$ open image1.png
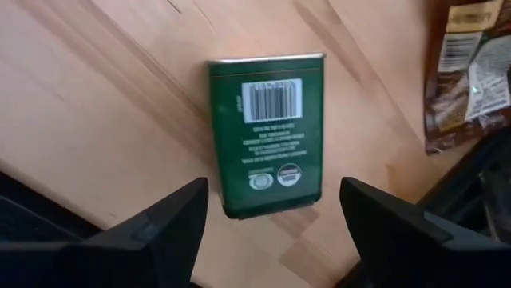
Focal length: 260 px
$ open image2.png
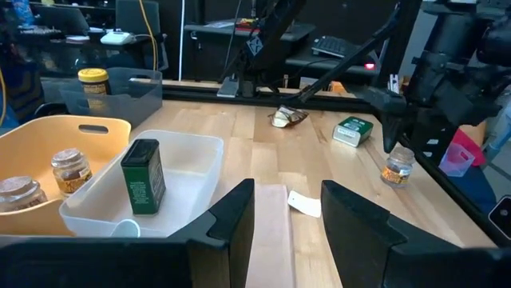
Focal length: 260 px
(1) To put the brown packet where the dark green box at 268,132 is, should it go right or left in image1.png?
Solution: left
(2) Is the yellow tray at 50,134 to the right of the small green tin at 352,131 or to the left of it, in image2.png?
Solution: left
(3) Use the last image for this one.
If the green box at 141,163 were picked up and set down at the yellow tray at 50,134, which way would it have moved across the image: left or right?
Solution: left
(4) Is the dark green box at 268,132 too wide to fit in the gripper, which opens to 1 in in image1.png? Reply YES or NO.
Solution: YES
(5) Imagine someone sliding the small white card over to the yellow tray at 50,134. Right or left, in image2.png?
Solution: left
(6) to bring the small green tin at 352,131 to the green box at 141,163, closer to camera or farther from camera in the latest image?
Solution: closer
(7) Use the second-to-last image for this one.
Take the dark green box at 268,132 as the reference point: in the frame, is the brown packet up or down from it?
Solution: up
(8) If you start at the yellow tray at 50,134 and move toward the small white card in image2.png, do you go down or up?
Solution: down
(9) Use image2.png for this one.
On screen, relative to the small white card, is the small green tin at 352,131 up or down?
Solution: up
